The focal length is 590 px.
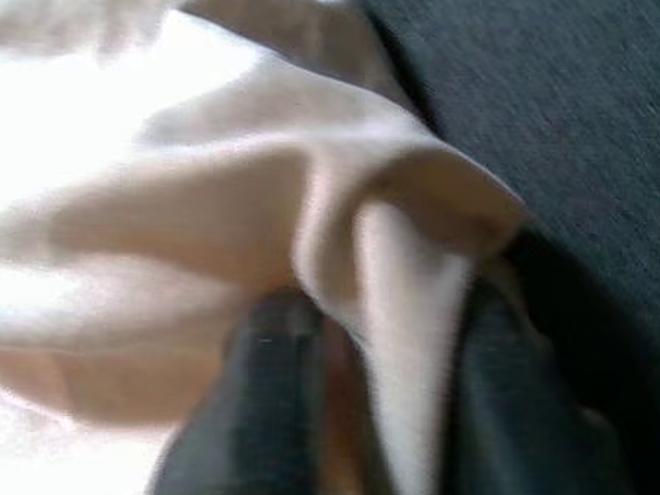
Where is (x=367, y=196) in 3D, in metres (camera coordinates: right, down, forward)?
(0.005, -0.007, 0.080)

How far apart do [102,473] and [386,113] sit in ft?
0.254

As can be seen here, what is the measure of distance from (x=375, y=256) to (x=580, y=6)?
0.085m

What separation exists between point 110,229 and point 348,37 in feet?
0.361

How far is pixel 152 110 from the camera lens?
0.101 metres

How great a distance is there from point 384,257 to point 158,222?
0.037m

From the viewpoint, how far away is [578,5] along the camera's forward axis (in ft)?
0.407

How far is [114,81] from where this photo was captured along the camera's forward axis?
132 millimetres

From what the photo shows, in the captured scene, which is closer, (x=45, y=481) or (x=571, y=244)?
(x=45, y=481)

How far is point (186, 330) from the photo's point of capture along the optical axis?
0.089 m

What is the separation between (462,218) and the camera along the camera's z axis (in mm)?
94

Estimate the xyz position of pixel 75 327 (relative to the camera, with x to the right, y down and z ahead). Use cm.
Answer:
(-4.0, 1.3, 9.2)

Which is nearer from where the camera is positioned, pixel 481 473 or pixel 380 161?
pixel 481 473

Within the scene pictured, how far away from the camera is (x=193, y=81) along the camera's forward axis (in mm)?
107

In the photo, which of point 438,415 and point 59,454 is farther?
point 59,454

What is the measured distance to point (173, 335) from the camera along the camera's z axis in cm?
9.0

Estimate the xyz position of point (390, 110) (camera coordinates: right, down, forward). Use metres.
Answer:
(0.011, -0.025, 0.109)

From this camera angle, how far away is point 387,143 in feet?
0.273

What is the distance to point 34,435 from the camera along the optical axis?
0.102 m

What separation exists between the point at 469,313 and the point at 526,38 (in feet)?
0.296

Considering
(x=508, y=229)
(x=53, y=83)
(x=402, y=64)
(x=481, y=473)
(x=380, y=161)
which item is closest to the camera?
(x=481, y=473)

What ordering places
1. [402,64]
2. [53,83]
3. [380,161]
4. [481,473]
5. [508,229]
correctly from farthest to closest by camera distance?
[402,64] > [53,83] > [508,229] > [380,161] > [481,473]
